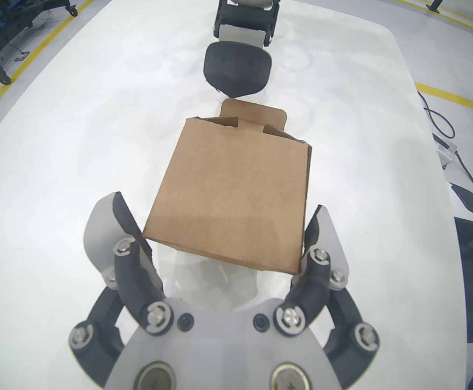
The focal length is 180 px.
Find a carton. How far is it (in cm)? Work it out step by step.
Pixel: (237, 196)
Edges: (168, 165), (307, 199)
Size in pixels = sqrt((307 - 168)**2 + (199 - 165)**2) = 143 px
Real size ~ 8.3 cm
Depth = focal length * real size / size in pixels = 180 * 8.3 / 143 = 10.4 cm
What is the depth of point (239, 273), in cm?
15.7
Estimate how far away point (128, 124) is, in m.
0.212
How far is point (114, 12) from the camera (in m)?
0.305
